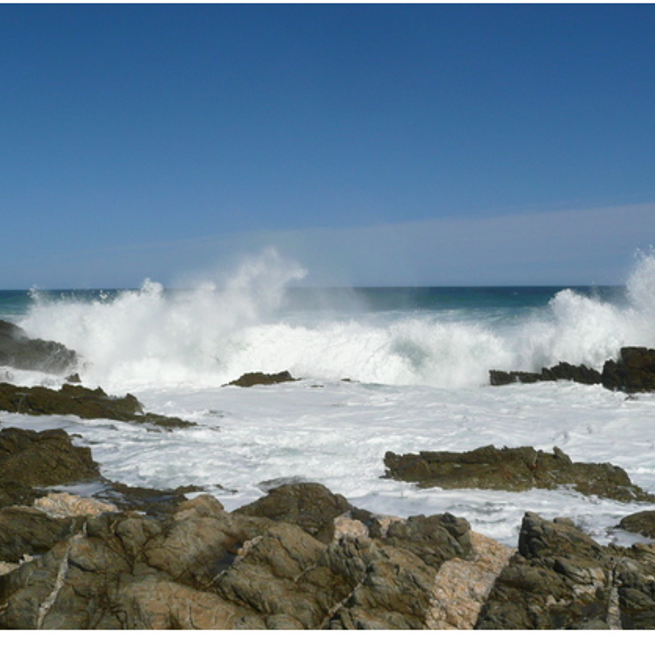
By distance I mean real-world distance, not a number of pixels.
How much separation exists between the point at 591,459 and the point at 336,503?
4290 mm

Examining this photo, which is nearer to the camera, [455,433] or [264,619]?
[264,619]

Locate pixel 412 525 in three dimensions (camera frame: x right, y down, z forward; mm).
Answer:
(747, 1723, 5114)

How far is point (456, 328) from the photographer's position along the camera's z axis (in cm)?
1890

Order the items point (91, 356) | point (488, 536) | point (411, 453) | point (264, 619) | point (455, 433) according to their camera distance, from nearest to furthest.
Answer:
1. point (264, 619)
2. point (488, 536)
3. point (411, 453)
4. point (455, 433)
5. point (91, 356)

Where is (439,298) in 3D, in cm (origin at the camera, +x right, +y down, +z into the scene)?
(970, -250, 5028)

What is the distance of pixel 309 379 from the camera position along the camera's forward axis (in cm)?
1611

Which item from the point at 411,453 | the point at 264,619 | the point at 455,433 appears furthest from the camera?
the point at 455,433

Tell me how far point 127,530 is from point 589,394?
11.5m

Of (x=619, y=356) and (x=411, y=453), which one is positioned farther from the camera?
(x=619, y=356)

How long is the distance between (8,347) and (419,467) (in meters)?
12.4

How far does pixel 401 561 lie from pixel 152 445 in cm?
567

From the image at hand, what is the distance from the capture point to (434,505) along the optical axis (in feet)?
21.6

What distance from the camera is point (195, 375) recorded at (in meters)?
18.0

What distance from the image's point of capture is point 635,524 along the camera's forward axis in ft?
18.7

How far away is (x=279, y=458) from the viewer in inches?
335

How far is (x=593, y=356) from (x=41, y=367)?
49.0 ft

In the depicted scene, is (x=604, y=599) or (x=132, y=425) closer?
(x=604, y=599)

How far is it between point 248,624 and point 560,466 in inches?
208

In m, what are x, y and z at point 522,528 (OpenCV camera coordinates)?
(1.70, 1.76, 5.05)

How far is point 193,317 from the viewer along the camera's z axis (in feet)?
64.8

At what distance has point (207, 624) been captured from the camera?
3744mm

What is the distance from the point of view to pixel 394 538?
16.3ft
